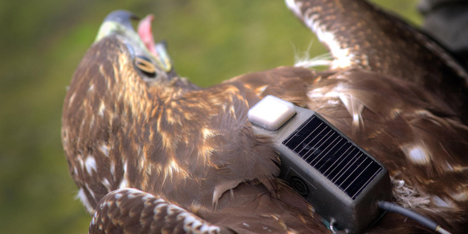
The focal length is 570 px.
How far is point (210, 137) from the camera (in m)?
0.21
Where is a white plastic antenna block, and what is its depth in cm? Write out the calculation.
Location: (271, 112)
Edge pixels: (247, 116), (294, 108)
Apparent size = sqrt((294 - 247)^2 + (116 - 108)^2) = 48 px
Actual size: about 1.6 cm
Depth = focal length * actual size / apparent size = 570 * 1.6 / 48 = 19.0 cm
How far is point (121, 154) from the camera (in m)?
0.23
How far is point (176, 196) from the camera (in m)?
0.20
